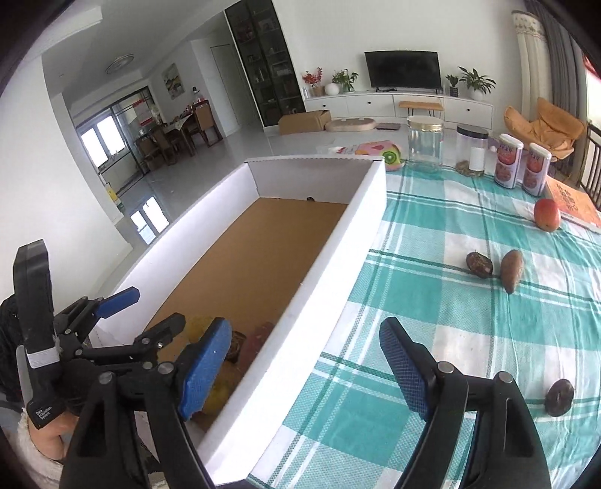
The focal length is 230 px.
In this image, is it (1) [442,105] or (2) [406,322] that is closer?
(2) [406,322]

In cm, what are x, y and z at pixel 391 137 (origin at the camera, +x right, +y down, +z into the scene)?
(87.5, -121.3, 198.1)

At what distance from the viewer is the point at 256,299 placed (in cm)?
32.3

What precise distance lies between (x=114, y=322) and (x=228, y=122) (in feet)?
14.96

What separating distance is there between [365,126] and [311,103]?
2.867ft

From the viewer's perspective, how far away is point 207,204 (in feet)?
1.36

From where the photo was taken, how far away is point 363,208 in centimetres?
27.6

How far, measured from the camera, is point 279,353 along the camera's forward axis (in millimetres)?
165

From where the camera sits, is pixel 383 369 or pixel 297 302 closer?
pixel 297 302

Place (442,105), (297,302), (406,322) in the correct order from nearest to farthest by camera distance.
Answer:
(297,302) < (406,322) < (442,105)

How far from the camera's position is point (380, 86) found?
82.80 inches

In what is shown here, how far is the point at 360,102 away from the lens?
225.6cm

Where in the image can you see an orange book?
(575, 203)

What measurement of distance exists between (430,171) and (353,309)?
0.40 metres

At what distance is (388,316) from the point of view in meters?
0.26

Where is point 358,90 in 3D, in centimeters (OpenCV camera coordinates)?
(68.1, -210.9, 227.7)

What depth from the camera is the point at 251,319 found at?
0.30 m

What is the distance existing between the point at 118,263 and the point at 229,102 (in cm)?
362.4
